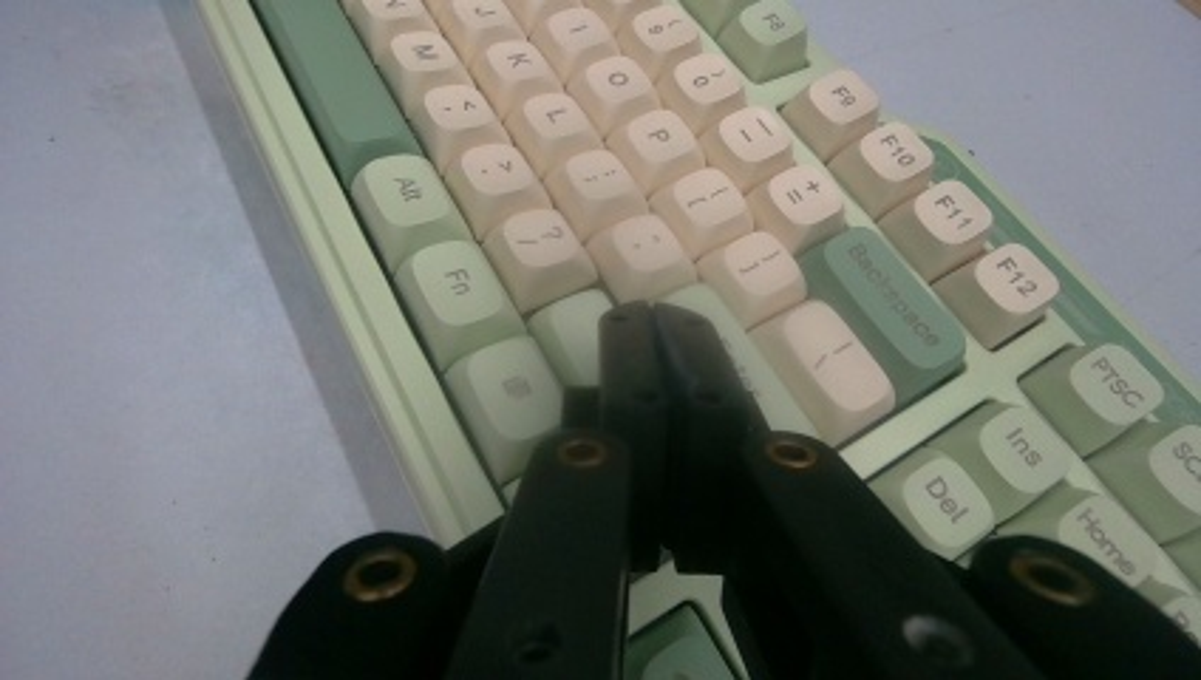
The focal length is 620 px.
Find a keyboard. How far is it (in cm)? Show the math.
Location: (548, 160)
Edge pixels: (299, 232), (1148, 338)
Span in pixels = √((1148 - 299)² + (338 - 232)²) = 856 px
Real span ≈ 18.4 cm
Distance = focal length · real span / span in pixels = 620 · 18.4 / 856 = 13.3 cm
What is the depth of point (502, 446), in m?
0.10
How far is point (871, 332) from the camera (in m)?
0.12
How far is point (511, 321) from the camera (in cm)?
11.2
